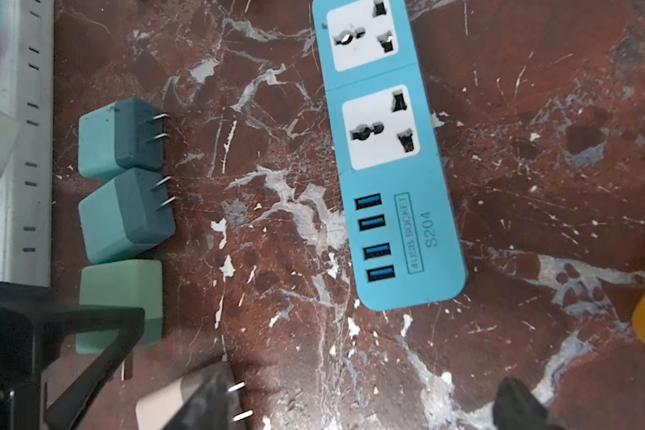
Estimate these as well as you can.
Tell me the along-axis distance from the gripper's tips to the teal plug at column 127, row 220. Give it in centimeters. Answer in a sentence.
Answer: For the fingertips to be even with the teal plug at column 127, row 220, the arm must advance 13.0 cm.
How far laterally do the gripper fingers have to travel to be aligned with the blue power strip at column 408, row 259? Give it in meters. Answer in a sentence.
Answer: The TCP must translate sideways to align with the blue power strip at column 408, row 259, by 0.021 m right.
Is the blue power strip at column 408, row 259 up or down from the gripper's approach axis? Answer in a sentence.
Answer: For pointing at the blue power strip at column 408, row 259, the required vertical shift in the gripper's own frame is down.
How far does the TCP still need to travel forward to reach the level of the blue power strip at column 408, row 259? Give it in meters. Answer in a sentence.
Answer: The blue power strip at column 408, row 259 lies ahead of the gripper tips, along the gripper axis, by 0.080 m.
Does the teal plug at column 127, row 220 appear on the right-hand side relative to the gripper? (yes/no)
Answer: No.
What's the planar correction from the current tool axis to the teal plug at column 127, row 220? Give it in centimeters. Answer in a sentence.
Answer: Aligning the claw with the teal plug at column 127, row 220 in the end effector's frame takes 13.5 cm left and 3.8 cm down.
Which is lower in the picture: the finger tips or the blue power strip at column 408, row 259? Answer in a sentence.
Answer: In the picture, the finger tips appear lower than the blue power strip at column 408, row 259.
